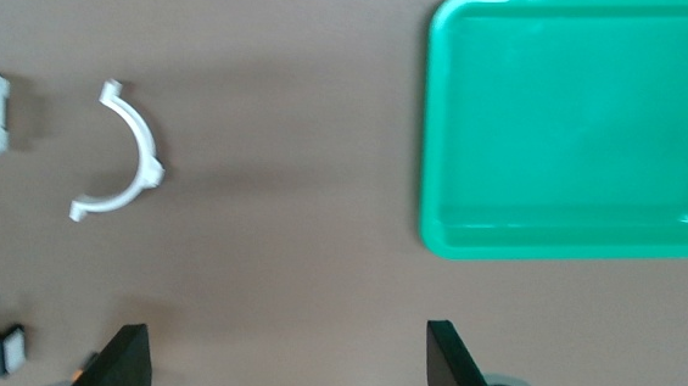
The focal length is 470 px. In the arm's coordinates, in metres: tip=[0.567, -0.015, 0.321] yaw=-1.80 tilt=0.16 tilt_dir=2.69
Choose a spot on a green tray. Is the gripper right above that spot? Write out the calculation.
Green tray: at (572, 128)
Spot straight below the gripper: (316, 133)
Error right in the picture ≈ 0.258 m
Error up in the picture ≈ 0.002 m
Picture right, in the arm's axes = (cos(yaw), sin(yaw)) = (cos(-1.80), sin(-1.80)) = (-0.227, -0.974)
Picture up, in the arm's axes = (-sin(yaw), cos(yaw)) = (0.974, -0.227)
Move = error right × picture right + error up × picture up = 0.258 × (-0.227, -0.974) + 0.002 × (0.974, -0.227) = (-0.057, -0.252) m
New position = tip + move = (0.567, -0.015) + (-0.057, -0.252) = (0.510, -0.267) m
Length of the move = √((-0.057)² + (-0.252)²) = 0.258 m
Lined up (within 0.02 m)? 0.258 ≥ 0.02, so no
